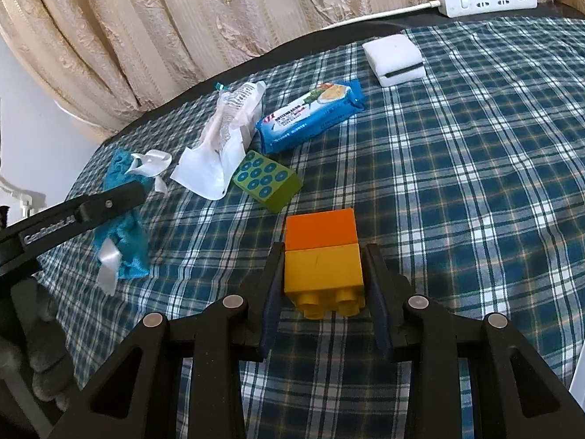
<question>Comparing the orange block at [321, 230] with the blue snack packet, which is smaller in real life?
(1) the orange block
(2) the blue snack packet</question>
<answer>1</answer>
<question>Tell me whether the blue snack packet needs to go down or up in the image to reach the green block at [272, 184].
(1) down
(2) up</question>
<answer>1</answer>
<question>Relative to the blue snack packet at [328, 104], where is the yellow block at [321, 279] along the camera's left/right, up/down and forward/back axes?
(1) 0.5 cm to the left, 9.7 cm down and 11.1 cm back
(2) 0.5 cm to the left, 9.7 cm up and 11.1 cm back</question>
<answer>1</answer>
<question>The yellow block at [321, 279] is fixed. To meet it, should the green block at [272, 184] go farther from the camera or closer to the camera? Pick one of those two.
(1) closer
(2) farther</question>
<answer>1</answer>
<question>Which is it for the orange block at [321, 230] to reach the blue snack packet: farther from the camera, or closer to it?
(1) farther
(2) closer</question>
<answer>1</answer>
